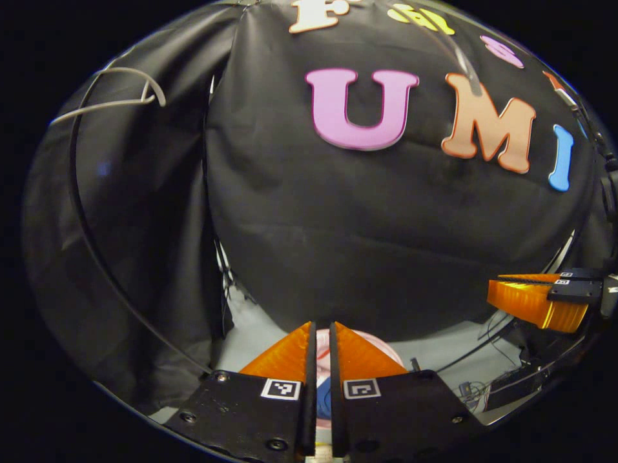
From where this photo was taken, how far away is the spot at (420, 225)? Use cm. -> Estimated at 54.1 cm.
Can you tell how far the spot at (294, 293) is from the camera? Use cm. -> The camera is 74.8 cm from the spot at (294, 293).
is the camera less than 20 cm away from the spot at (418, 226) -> no
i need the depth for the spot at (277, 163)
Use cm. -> I'd estimate 55.8 cm.
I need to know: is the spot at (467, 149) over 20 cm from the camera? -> yes
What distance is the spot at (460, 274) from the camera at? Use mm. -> 550 mm or so.
